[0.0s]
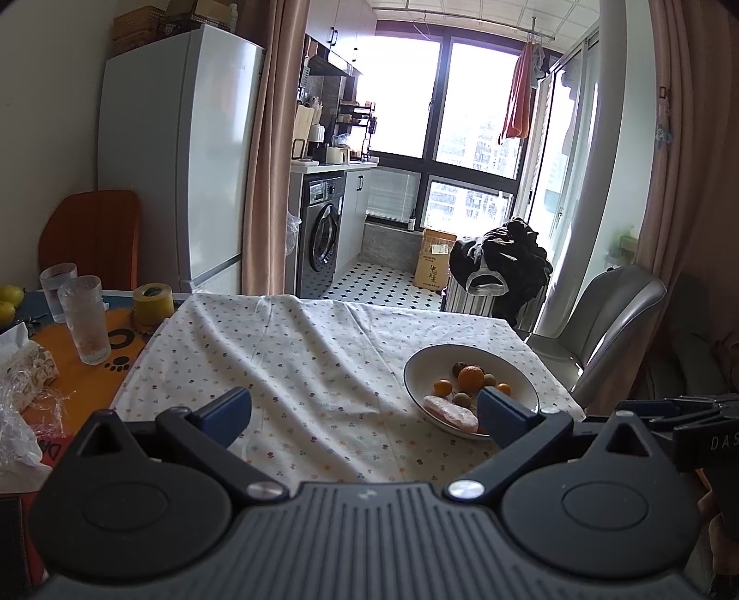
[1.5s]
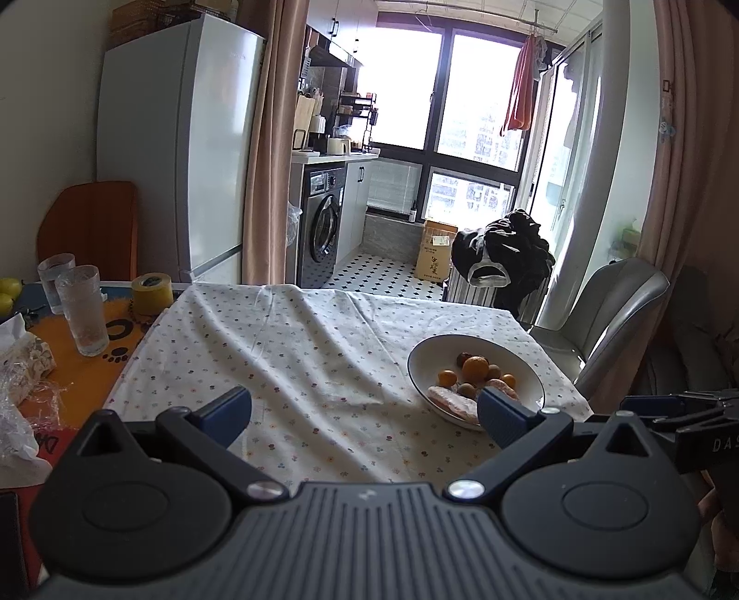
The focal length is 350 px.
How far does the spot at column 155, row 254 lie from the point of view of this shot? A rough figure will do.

3 ft.

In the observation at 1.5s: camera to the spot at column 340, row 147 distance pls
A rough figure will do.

7 ft.

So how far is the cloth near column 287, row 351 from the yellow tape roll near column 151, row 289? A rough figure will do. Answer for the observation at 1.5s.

1 ft.

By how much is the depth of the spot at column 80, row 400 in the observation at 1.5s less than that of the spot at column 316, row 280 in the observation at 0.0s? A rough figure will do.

6 ft.

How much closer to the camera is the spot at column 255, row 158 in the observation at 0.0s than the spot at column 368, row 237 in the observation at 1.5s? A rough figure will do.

6 ft.

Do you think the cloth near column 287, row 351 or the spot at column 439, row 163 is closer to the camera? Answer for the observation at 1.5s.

The cloth near column 287, row 351.

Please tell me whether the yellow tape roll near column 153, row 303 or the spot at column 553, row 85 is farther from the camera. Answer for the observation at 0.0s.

The spot at column 553, row 85.

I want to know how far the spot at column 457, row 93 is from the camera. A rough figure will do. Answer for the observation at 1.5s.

8 ft.

